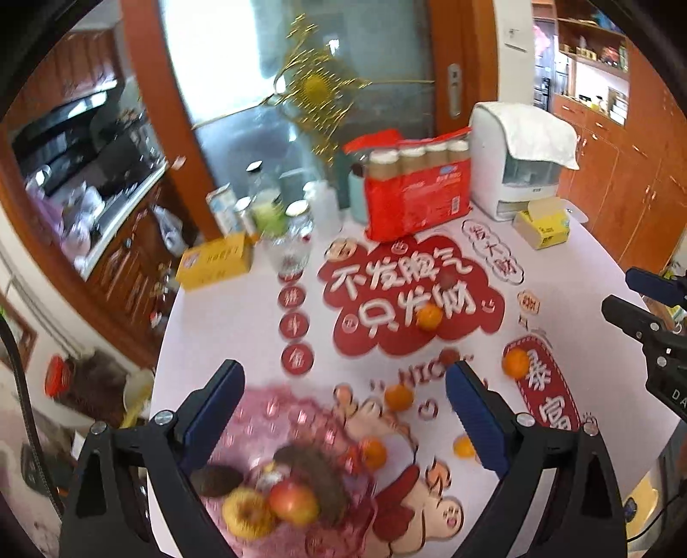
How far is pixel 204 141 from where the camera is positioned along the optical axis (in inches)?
20.16

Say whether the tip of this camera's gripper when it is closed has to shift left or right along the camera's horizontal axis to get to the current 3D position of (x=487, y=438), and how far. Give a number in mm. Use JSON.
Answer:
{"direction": "right", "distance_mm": 49}

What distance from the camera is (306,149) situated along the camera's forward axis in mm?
600

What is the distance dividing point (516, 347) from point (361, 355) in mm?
268

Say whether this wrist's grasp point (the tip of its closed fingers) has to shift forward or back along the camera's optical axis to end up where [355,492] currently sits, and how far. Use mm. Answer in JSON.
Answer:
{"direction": "forward", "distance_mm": 107}

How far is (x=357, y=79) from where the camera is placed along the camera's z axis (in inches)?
18.50

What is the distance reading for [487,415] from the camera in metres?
0.073

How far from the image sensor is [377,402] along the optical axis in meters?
0.357

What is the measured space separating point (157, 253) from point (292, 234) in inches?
56.33

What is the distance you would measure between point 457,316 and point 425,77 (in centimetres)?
58.3

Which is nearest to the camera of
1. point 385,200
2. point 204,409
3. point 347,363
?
point 204,409

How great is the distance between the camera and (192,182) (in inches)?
21.77

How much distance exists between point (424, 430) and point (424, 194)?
449 mm

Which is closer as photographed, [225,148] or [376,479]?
[376,479]

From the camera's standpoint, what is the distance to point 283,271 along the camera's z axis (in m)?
0.554

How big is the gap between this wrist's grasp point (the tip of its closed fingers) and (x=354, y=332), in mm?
315

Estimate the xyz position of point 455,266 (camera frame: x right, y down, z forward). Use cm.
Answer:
(23.3, -5.1, 50.8)

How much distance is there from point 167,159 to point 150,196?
1334mm

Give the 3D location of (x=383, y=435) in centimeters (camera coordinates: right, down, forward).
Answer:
(5.7, 19.9, 32.4)

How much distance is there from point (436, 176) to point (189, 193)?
60.2 centimetres

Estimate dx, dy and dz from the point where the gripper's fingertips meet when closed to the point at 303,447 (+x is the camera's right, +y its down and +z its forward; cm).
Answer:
(-4.8, 16.2, 15.9)

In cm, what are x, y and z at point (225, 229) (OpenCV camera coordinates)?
(-30.4, -16.0, 63.1)

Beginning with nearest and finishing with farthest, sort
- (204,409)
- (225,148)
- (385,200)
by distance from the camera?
(204,409) < (385,200) < (225,148)

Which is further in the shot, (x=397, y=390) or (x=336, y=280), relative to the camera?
(x=336, y=280)

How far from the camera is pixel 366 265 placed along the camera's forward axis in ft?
1.785

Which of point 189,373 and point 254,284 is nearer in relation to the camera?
point 189,373

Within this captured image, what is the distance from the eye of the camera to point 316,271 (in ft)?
1.806
